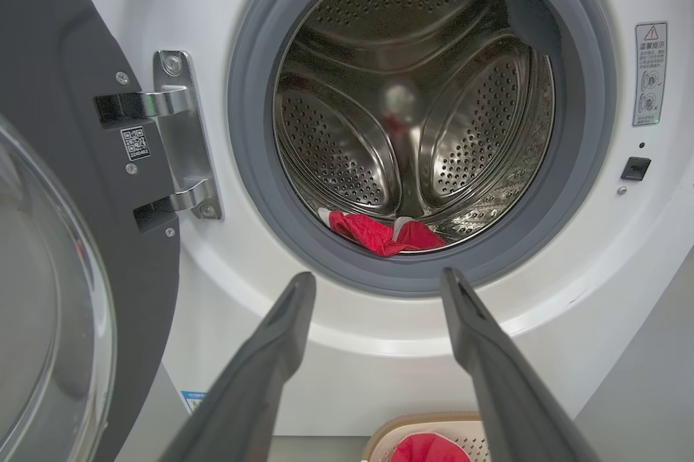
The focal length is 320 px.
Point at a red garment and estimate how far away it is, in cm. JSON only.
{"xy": [423, 446], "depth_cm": 35.6}
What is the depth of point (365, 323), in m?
0.357
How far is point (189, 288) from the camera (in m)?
0.297
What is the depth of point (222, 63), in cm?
21.8
